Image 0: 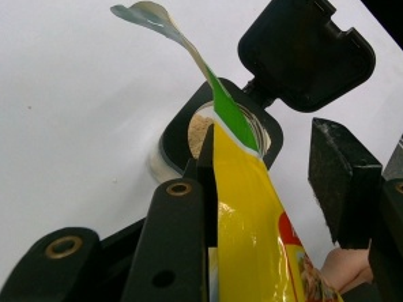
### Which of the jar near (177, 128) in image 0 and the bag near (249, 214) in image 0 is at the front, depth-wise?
The bag.

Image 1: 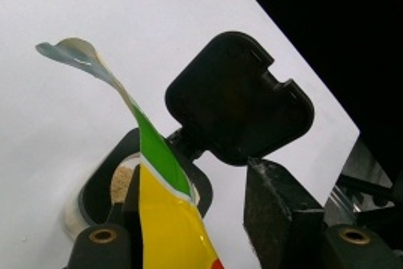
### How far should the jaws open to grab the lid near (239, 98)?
About 2.8 inches.

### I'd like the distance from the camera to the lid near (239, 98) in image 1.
About 7.3 inches.

